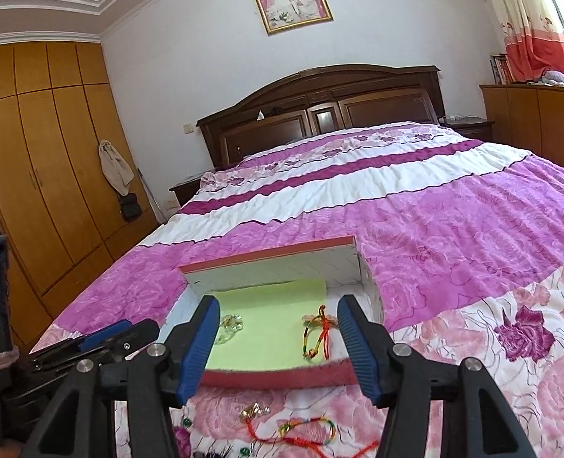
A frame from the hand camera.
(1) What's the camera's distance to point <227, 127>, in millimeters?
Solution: 2012 mm
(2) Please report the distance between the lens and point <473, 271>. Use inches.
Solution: 10.9 in
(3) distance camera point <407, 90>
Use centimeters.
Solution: 161.9 cm
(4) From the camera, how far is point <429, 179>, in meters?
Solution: 0.637 m
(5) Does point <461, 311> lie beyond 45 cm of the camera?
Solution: No
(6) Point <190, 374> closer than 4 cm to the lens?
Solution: No
